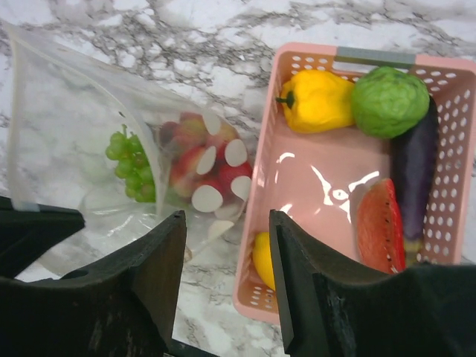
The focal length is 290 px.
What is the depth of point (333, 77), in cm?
32.7
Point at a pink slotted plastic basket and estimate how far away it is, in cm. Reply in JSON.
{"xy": [313, 176], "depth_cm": 38.0}
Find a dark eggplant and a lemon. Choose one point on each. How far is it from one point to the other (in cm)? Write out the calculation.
Dark eggplant: pixel (413, 149), depth ~ 32.4 cm
Lemon: pixel (262, 251), depth ~ 32.5 cm
Difference across the image ~ 20.5 cm
Depth difference = 32.5 - 32.4 = 0.1 cm
Total distance = sqrt(difference across the image**2 + depth difference**2) = sqrt(20.5**2 + 0.1**2) = 20.5 cm
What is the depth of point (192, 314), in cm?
38.9
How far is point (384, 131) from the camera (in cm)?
30.0
